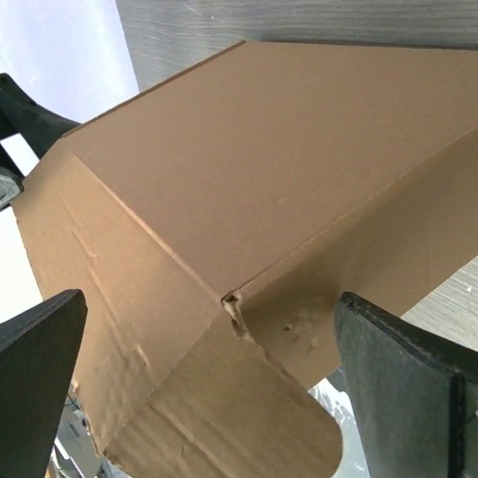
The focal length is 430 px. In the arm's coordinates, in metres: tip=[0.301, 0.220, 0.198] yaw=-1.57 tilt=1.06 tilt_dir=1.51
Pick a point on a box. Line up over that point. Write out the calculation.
Box: pixel (316, 149)
Where the gripper would land: (206, 296)
Error right in the image ≈ -0.029 m (as if seen from straight overhead; perspective puts the point's pixel right of the landing spot)
Error up in the image ≈ 0.019 m
Image right, in the arm's axes = (cos(yaw), sin(yaw)) = (cos(-1.57), sin(-1.57)) = (0.001, -1.000)
Image up, in the arm's axes = (-sin(yaw), cos(yaw)) = (1.000, 0.001)
Move = error right × image right + error up × image up = -0.029 × (0.001, -1.000) + 0.019 × (1.000, 0.001) = (0.019, 0.029) m
Target = tip + move = (0.301, 0.220) + (0.019, 0.029) = (0.320, 0.249) m
Length of the move = √(0.019² + 0.029²) = 0.035 m
Lined up to begin with (within 0.02 m)? 0.035 ≥ 0.02, so no
